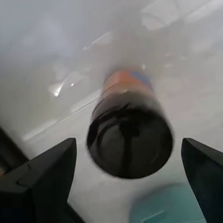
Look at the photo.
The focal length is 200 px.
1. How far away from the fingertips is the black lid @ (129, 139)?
1.2 cm
